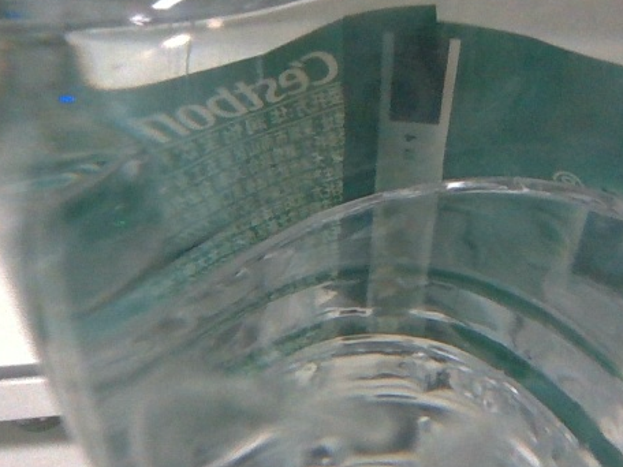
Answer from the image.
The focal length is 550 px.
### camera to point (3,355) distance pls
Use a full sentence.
In this image, the depth of point (3,355) is roughly 28.5 cm.

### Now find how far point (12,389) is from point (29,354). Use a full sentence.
Between point (29,354) and point (12,389), the distance is 2.0 cm.

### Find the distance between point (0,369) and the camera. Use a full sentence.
Point (0,369) sits 28.2 cm from the camera.

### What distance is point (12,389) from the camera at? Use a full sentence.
Along the camera's viewing axis, point (12,389) is 28.5 cm out.

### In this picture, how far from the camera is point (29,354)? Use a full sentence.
In camera coordinates, point (29,354) has a depth of 28.4 cm.

